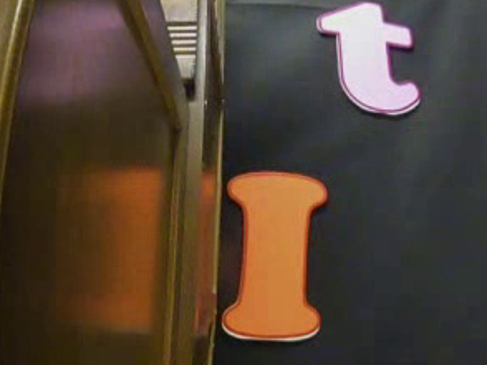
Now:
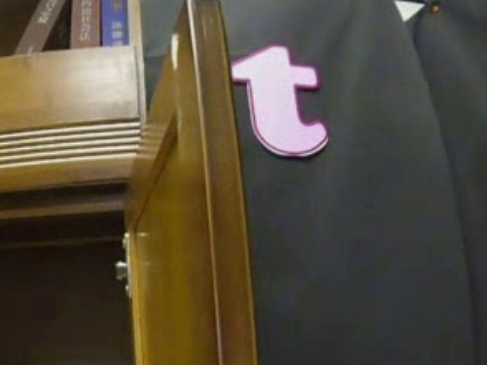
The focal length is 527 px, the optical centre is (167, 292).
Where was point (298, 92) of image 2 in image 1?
[390, 50]
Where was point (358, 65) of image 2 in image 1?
[456, 31]
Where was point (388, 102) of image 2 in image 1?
[486, 70]
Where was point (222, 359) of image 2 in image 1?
moved
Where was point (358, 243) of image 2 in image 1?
[444, 212]
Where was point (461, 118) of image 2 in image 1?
out of view
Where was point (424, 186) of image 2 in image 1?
out of view
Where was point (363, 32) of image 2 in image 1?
out of view
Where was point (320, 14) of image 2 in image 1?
out of view
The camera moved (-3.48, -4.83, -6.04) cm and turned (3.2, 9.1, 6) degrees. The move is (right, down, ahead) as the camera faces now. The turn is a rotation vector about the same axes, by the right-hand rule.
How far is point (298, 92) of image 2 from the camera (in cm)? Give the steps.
Same point in image 1: (390, 50)
Lens distortion: too large to triangulate
Depth ≈ 104.0 cm
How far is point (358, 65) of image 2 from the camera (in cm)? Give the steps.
Same point in image 1: (456, 31)
Lens distortion: too large to triangulate
Depth ≈ 105.2 cm
